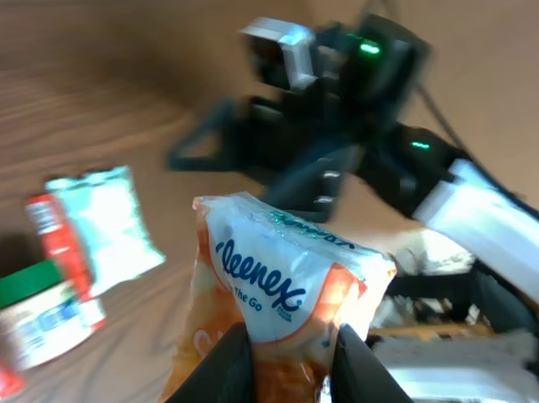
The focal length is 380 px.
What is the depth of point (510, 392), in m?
0.353
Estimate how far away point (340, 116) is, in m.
0.327
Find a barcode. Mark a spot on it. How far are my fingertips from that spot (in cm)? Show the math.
Where the fingertips would meet: at (281, 343), depth ~ 9.5 cm
Barcode: at (40, 209), depth ~ 40.1 cm
Ahead = object depth - fingertip depth = 40.1 - 9.5 = 30.6 cm
Right of the fingertips ~ -25.7 cm
Down from the fingertips ~ -3.2 cm
Straight-line distance = sqrt(ahead**2 + right**2 + down**2) = sqrt(30.6**2 + (-25.7)**2 + (-3.2)**2) = 40.1 cm
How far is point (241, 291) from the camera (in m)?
0.092
